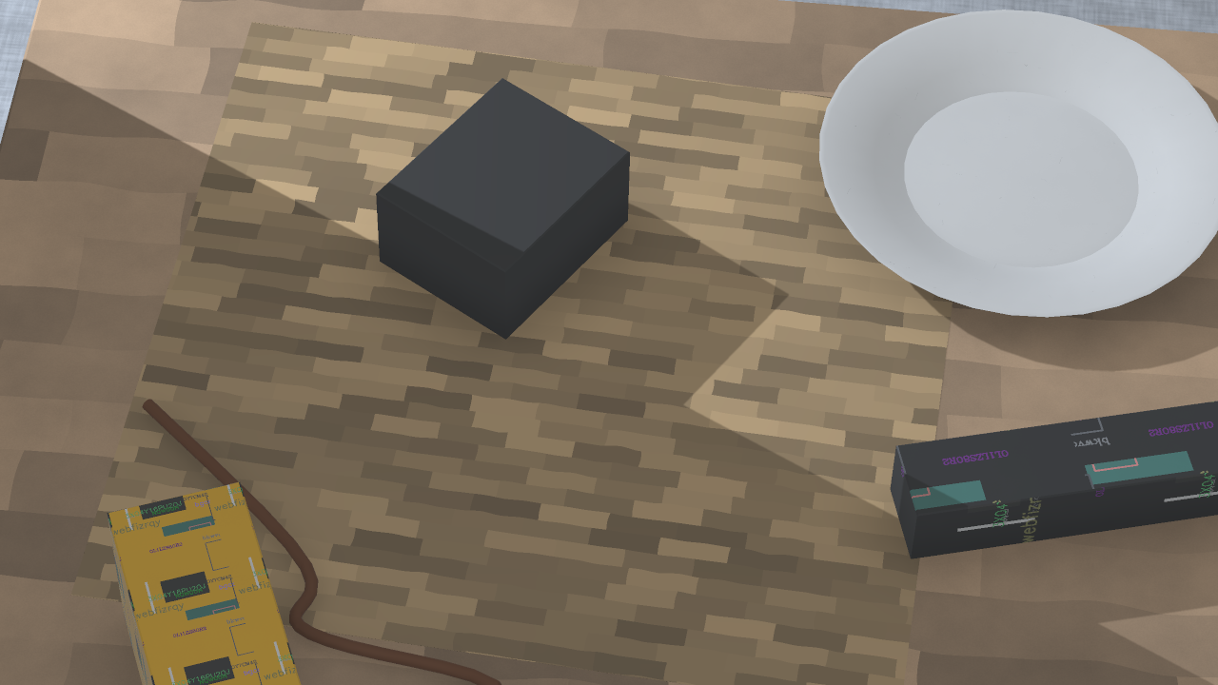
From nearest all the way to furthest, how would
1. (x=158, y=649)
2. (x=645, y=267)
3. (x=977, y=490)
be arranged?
(x=158, y=649) < (x=977, y=490) < (x=645, y=267)

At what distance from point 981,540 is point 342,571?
0.33 metres

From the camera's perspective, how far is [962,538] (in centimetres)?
177.2

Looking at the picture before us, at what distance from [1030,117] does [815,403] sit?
0.24m

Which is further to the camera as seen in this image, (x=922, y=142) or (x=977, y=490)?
(x=922, y=142)

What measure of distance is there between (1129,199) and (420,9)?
1.417ft

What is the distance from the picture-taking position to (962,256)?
1.90 metres

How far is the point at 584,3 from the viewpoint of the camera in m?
2.03

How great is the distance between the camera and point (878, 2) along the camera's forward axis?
3.32 m

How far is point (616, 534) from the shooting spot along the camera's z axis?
5.860 feet

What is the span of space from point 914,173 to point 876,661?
33.1cm

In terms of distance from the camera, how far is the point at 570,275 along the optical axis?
189.3 cm

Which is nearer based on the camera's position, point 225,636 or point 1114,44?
point 225,636

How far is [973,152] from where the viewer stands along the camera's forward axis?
76.89 inches

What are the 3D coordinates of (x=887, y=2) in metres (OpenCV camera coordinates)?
(0.270, -0.330, 3.318)

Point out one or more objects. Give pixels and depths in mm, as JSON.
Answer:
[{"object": "box", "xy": [503, 207], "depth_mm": 1848}]

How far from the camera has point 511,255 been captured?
182.7 cm

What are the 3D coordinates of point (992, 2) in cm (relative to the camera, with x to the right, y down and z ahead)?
(37.2, -33.1, 332.0)
